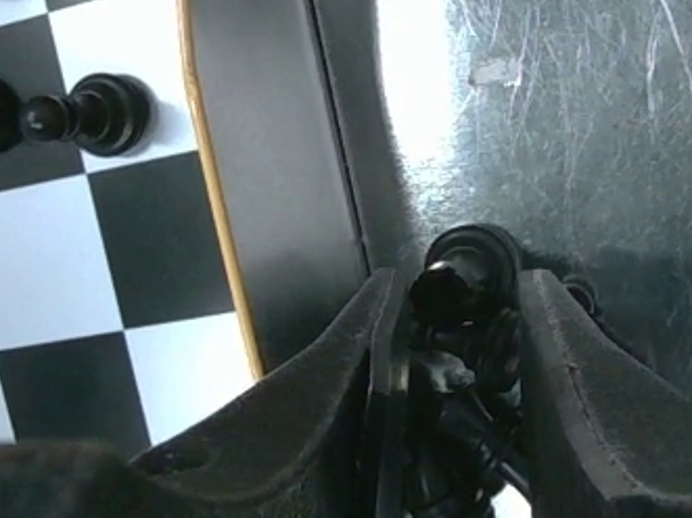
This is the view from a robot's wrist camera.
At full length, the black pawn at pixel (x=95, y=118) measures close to 0.022 m.
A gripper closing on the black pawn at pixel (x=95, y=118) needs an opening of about 0.013 m.
